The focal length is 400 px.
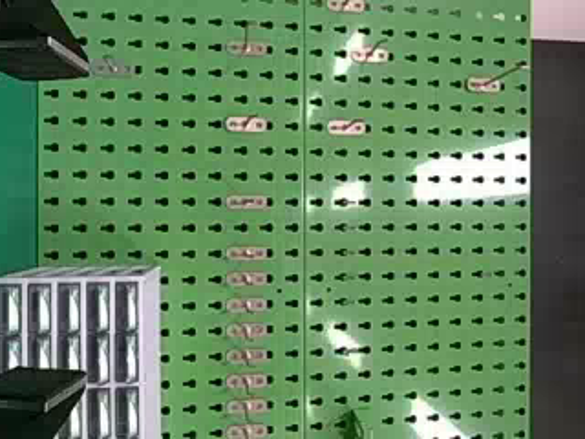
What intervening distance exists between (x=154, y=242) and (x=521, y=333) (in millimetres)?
791

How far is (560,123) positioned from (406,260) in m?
0.52

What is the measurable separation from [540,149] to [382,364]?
0.62 metres

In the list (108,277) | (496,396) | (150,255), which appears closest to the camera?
(108,277)

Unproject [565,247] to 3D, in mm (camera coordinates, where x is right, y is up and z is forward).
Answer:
(645, -67, 953)

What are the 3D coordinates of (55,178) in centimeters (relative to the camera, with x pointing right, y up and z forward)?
(-44.8, 7.8, 72.3)

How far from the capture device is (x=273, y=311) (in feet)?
2.53

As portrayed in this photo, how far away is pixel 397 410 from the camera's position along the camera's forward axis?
81.4cm

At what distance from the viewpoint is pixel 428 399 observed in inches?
32.48

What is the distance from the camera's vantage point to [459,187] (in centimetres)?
83.8

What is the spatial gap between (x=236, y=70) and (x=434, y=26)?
1.392 ft

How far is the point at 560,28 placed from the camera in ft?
3.24

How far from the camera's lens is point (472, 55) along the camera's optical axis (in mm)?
845

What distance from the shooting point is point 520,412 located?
2.851 ft

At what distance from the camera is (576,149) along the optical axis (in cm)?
95.3

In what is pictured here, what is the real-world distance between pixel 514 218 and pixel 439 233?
175mm

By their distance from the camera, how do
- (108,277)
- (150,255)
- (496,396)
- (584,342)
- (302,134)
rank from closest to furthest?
1. (108,277)
2. (150,255)
3. (302,134)
4. (496,396)
5. (584,342)

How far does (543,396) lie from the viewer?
3.114 feet

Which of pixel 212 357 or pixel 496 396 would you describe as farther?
pixel 496 396

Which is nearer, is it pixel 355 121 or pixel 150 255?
pixel 150 255

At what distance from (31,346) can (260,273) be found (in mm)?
391

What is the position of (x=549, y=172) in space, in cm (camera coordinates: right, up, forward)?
(59.9, 10.9, 94.2)
